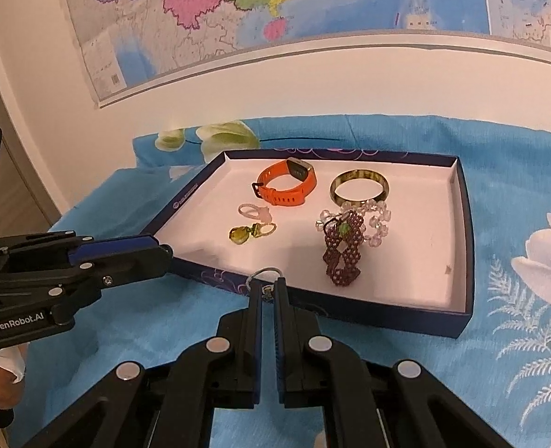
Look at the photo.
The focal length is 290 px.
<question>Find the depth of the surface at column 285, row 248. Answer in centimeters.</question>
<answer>25.6</answer>
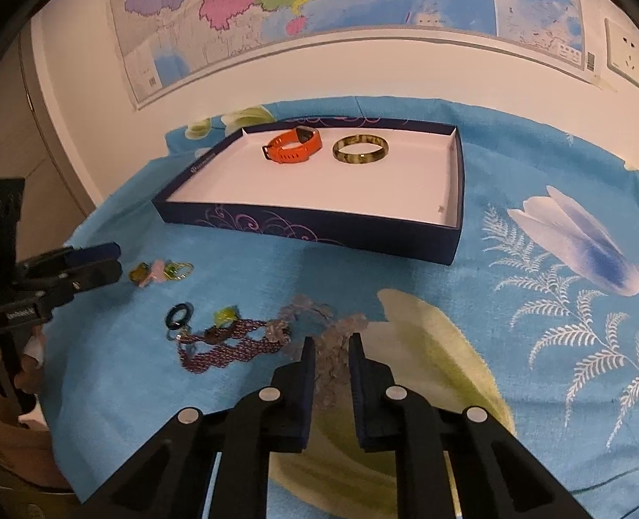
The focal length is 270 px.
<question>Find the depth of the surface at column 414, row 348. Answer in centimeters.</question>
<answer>12.3</answer>
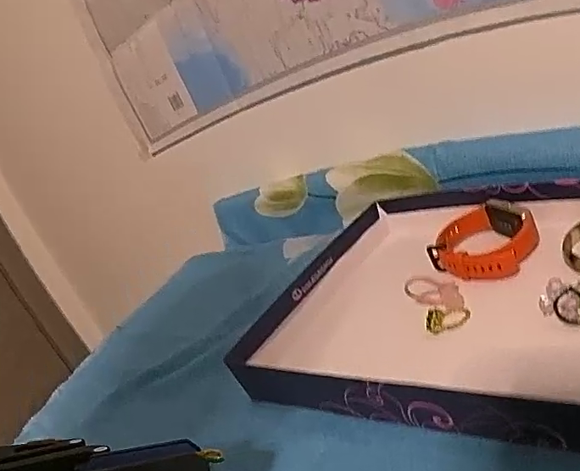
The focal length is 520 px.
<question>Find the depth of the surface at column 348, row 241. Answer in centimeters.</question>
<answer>38.9</answer>
